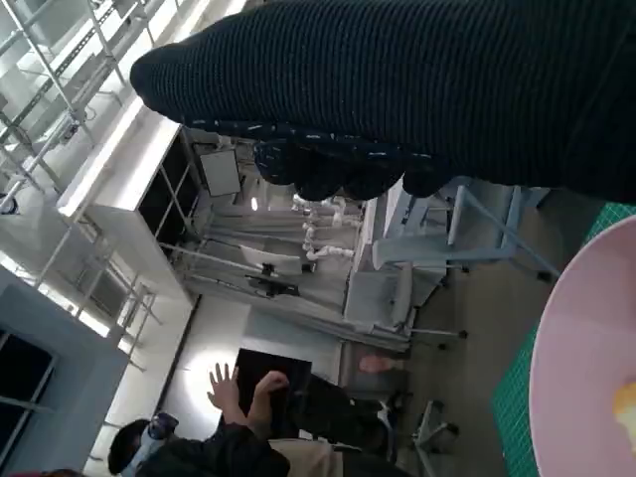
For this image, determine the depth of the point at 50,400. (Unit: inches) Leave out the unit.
114.9
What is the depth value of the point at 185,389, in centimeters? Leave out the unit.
412.3
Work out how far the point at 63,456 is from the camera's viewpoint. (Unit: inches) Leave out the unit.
110.9
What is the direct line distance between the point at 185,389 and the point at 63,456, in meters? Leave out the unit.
1.374
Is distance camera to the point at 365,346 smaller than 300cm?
Nope.
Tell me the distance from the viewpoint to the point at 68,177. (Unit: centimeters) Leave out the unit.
275.4
